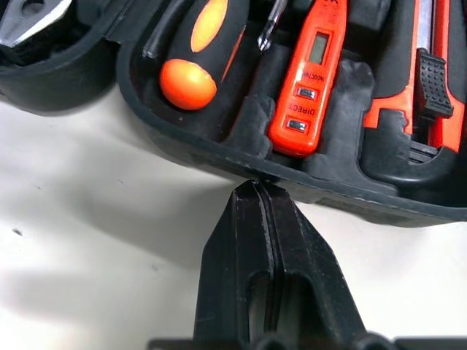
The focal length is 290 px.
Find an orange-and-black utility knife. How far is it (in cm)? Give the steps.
Location: (295, 127)
Edges: (288, 70), (333, 81)
Size in the image = √((333 − 288)² + (81 − 70)²) = 46 px
Real size ≈ 1.7 cm
Depth = focal length × real size / size in the image = 290 × 1.7 / 46 = 10.7 cm
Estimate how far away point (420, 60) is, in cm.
11.3
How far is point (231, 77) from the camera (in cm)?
11.6
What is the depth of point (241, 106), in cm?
10.5
